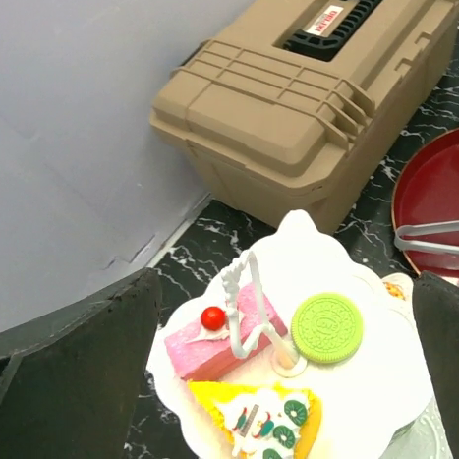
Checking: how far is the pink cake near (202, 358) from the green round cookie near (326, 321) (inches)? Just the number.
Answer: 3.0
